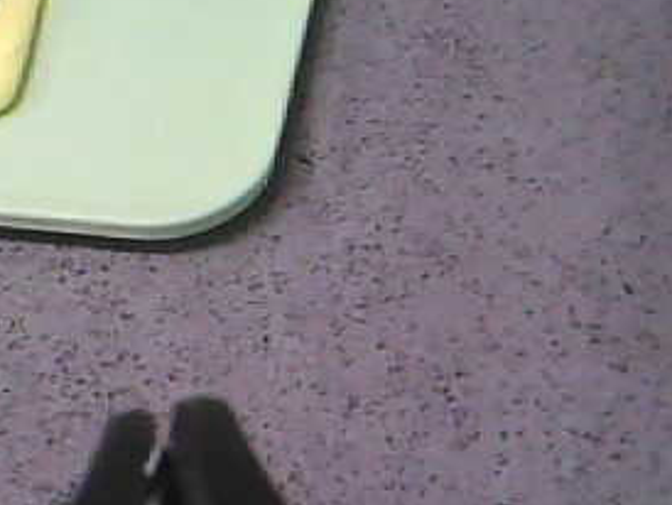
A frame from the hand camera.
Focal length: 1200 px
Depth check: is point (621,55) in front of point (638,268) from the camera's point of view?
No.
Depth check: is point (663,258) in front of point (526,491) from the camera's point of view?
No.
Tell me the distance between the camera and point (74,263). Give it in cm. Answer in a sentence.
Point (74,263) sits about 34.4 cm away.
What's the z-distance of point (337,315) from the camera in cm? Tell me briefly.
Approximately 33.1 cm.
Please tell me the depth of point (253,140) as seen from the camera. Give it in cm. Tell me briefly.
Around 37.1 cm.
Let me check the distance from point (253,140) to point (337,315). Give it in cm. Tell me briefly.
Close to 6.9 cm.
